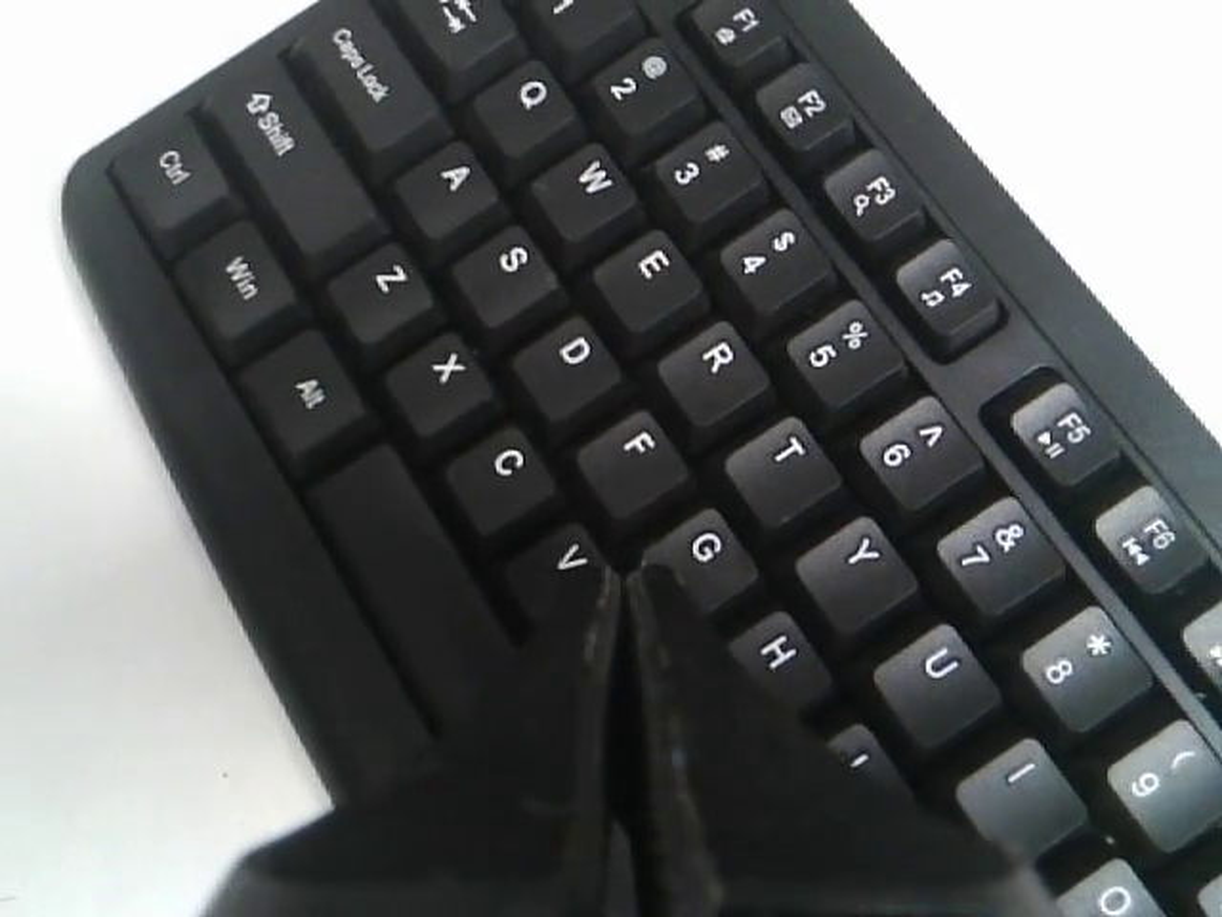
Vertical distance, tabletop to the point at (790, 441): 0.022 m.
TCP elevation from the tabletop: 0.046 m.
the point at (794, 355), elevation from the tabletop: 0.022 m.
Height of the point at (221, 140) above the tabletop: 0.016 m.
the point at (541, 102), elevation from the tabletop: 0.021 m.
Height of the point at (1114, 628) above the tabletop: 0.024 m.
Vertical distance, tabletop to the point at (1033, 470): 0.023 m.
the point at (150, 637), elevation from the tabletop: 0.000 m.
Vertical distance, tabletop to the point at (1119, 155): 0.000 m.
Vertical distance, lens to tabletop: 0.170 m.
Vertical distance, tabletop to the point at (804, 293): 0.022 m.
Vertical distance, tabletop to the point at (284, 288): 0.019 m.
